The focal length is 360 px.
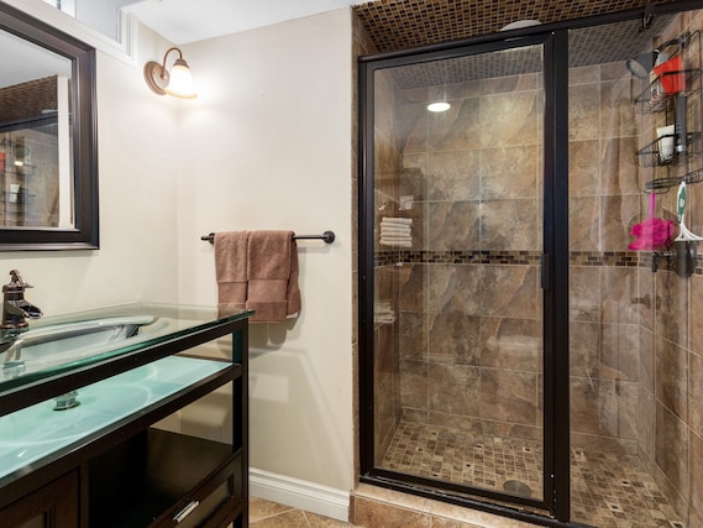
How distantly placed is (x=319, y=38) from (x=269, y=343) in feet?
4.32

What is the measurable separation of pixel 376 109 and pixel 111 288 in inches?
51.8

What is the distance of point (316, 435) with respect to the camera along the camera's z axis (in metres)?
1.57

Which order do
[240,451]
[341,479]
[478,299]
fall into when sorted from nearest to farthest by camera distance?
[240,451]
[341,479]
[478,299]

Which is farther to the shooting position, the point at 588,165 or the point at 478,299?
the point at 478,299

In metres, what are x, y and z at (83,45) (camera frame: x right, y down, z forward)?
(-0.96, -0.78, 1.32)

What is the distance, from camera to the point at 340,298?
152cm

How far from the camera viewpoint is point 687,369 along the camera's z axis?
137 cm

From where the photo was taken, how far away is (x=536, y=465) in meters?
1.51

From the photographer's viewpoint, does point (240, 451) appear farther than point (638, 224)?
No

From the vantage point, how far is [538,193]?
4.97 feet

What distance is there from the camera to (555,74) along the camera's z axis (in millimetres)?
1325

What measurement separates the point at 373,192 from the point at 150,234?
100 cm

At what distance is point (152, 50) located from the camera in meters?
1.62

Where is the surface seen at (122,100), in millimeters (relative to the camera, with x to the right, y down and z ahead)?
(-915, -654, 1476)

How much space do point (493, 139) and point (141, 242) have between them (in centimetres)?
171

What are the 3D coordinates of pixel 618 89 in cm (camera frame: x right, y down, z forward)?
(120, -78, 160)

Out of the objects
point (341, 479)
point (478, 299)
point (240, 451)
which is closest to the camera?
point (240, 451)

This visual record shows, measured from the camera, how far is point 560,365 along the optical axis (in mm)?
1366

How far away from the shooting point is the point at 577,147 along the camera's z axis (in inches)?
62.0

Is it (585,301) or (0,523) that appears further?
(585,301)

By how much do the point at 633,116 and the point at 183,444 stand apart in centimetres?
227

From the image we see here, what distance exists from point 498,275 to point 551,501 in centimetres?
99
